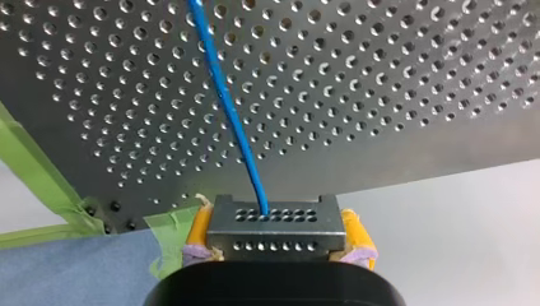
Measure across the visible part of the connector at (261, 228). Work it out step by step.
Physical size ≈ 3.7 cm
Edge pixels: (208, 228), (344, 228)
Size in pixels = 344 - 208 = 136 px
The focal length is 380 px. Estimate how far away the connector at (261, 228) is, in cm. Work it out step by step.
Distance from the camera = focal length * physical size / size in pixels = 380 * 3.7 / 136 = 10.3 cm
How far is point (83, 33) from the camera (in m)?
0.265
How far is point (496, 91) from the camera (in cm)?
28.1
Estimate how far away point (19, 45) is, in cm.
27.0
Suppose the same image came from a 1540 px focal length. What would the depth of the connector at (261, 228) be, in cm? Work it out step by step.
Distance from the camera = focal length * physical size / size in pixels = 1540 * 3.7 / 136 = 41.9 cm
